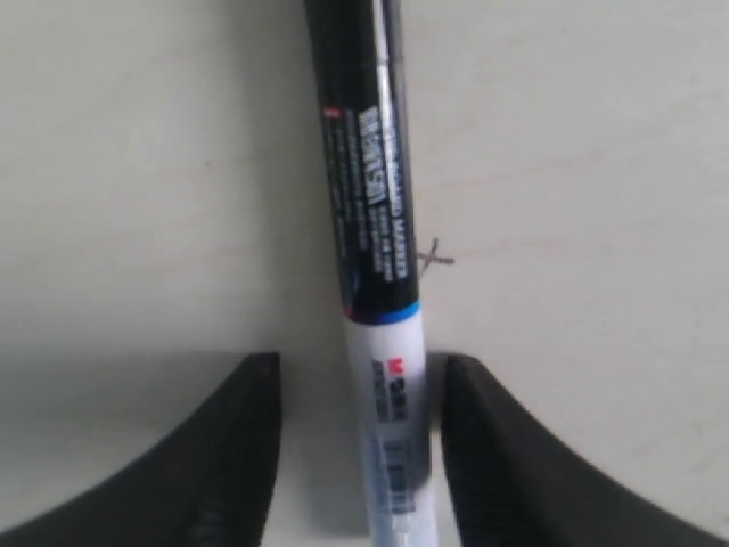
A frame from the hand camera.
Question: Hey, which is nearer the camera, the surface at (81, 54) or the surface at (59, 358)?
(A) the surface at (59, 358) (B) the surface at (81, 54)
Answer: B

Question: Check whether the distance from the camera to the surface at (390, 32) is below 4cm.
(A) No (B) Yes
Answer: A

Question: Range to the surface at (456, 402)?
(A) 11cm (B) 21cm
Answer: A

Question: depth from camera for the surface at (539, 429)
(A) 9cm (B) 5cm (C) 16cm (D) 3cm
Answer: A

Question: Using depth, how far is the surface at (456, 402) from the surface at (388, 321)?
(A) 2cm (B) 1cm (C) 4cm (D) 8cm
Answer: A

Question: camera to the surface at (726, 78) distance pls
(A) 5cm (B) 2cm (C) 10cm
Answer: C

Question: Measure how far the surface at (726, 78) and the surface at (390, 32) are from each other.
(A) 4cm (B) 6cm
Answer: B

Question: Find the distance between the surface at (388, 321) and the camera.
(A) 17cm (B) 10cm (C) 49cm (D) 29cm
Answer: B

